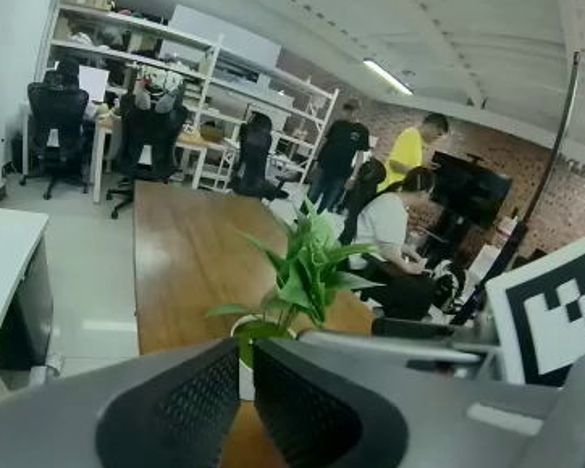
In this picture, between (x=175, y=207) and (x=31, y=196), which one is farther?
(x=31, y=196)

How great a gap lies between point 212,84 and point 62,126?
2115 mm

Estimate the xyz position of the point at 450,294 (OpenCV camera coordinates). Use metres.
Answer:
(1.738, 0.664, 2.508)

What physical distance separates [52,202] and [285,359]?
2375 millimetres

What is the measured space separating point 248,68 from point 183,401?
407.3 cm

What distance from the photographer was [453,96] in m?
3.787

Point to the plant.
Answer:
[296,283]

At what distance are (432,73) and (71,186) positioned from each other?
204.93 inches

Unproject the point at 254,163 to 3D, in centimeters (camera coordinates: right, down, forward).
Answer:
(-35.1, -67.2, 224.3)

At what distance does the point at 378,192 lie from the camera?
1.599 metres

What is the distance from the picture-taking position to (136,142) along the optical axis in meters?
1.517

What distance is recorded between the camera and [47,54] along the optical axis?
140.0 centimetres

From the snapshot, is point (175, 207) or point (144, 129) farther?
point (144, 129)

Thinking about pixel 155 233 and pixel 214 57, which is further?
pixel 214 57

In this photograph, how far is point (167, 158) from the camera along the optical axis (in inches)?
68.49

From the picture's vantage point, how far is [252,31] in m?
3.125

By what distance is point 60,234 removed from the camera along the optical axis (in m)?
1.214

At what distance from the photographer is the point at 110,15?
1.579 m
